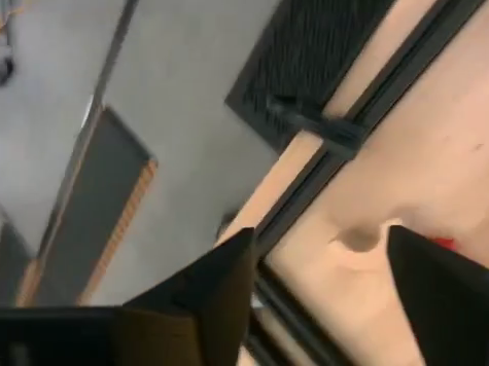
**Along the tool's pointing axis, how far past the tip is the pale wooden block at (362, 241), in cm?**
13.6 cm more.

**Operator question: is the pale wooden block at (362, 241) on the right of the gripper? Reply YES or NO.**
YES

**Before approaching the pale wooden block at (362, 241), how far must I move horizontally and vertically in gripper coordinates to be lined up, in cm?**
Move 4.6 cm to the right and 7.7 cm down.

